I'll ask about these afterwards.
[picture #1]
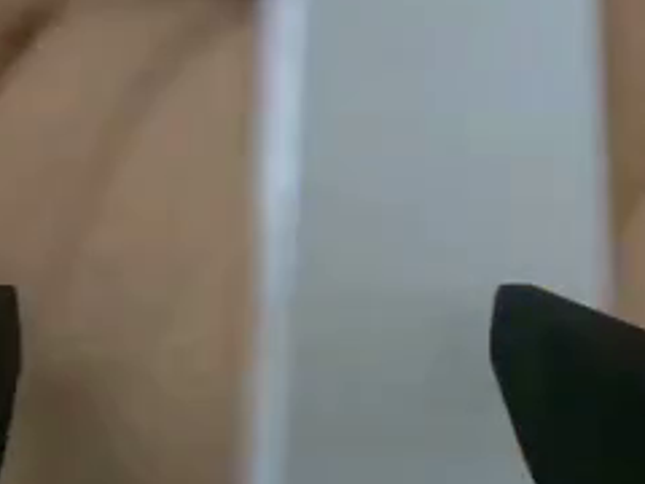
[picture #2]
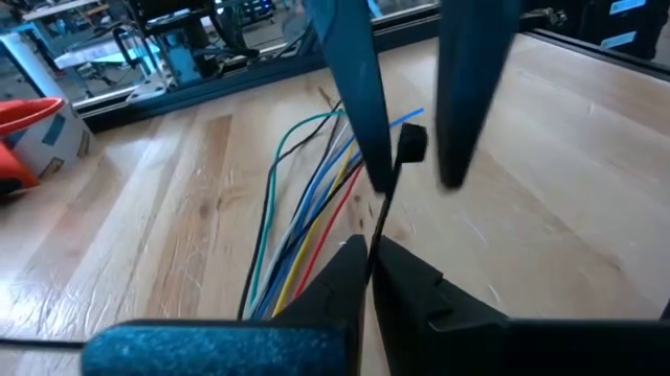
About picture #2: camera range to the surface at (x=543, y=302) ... 5.1 in
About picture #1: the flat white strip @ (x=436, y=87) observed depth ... 5.3 in
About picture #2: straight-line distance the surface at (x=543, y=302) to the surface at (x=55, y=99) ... 18.1 in
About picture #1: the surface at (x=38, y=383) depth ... 4.3 in
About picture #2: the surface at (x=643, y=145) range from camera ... 7.3 in
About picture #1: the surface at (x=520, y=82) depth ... 5.6 in
